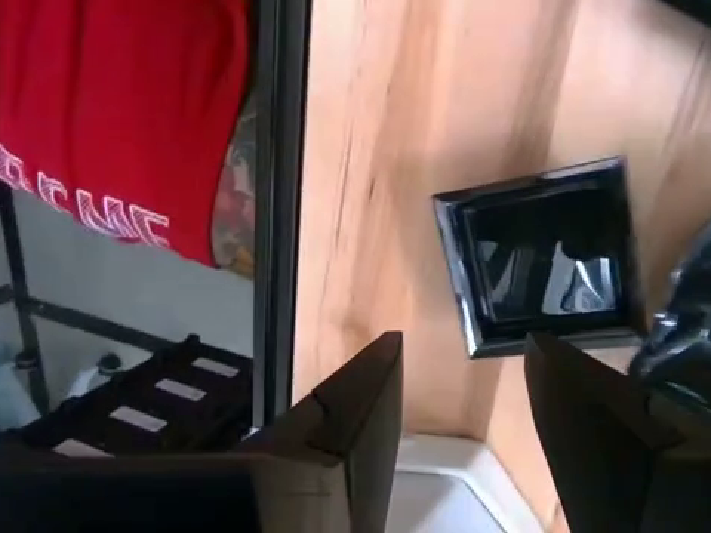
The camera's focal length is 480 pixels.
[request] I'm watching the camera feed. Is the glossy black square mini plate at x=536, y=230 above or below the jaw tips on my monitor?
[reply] In the picture, the glossy black square mini plate at x=536, y=230 is above the jaw tips.
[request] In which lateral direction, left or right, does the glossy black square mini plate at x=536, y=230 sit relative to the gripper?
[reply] Right, I think.
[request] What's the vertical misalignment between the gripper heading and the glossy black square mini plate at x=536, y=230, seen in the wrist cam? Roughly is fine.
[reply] Estimate: 9 mm up.
